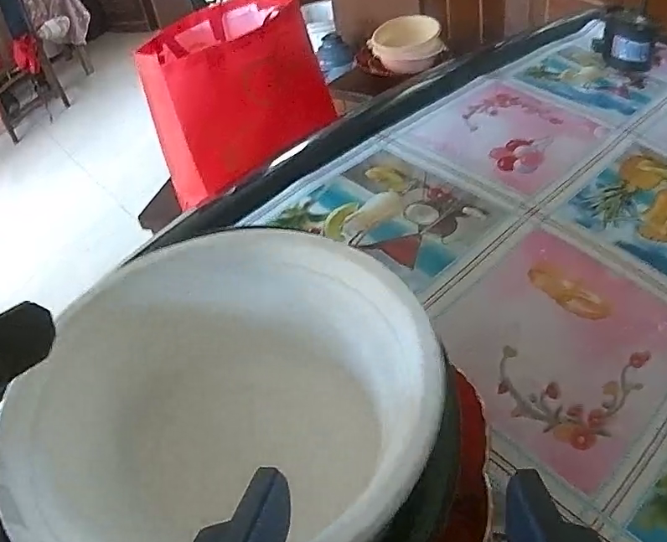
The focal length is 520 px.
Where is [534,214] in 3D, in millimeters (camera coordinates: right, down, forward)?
(129, -39, 319)

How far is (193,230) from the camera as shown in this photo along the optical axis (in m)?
0.362

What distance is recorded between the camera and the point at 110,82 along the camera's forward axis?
110.96 inches

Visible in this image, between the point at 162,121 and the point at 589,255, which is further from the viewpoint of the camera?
the point at 162,121

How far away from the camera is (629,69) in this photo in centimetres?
44.9

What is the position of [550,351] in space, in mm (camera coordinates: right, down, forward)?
(112, 40, 249)

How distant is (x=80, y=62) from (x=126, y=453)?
12.377ft

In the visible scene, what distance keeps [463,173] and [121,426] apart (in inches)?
11.09

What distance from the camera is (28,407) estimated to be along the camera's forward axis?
155 mm

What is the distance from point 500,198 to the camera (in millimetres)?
334

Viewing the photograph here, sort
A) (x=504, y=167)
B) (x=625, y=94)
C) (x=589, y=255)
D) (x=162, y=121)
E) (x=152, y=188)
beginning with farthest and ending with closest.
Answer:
(x=152, y=188) > (x=162, y=121) > (x=625, y=94) > (x=504, y=167) > (x=589, y=255)

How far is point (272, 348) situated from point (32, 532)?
4.30 inches

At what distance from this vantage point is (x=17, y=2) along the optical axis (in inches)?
88.03

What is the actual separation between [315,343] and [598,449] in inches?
5.60

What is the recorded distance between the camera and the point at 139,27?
3457mm

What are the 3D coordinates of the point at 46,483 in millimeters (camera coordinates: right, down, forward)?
(-98, 65, 141)

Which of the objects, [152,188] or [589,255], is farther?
[152,188]

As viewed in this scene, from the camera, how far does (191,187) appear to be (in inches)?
28.77

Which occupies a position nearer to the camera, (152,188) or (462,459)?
(462,459)

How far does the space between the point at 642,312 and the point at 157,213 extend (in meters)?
0.802

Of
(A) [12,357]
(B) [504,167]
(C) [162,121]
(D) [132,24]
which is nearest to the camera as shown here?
(A) [12,357]

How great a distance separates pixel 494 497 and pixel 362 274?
0.387 feet

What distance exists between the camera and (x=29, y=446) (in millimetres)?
147
